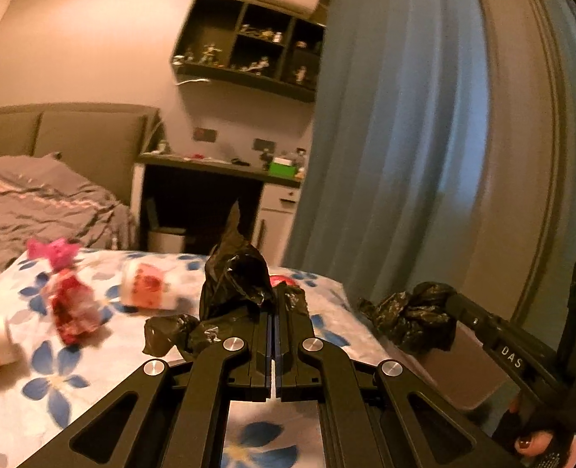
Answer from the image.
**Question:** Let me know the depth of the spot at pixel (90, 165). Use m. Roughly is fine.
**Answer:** 1.1m

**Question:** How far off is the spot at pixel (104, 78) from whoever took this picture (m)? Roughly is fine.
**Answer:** 1.2m

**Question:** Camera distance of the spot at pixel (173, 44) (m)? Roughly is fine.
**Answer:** 1.3m

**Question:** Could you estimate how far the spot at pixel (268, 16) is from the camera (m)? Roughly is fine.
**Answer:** 1.3m

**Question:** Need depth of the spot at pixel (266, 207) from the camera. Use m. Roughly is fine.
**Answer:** 1.4m

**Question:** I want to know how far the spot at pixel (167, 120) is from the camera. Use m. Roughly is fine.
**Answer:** 1.5m

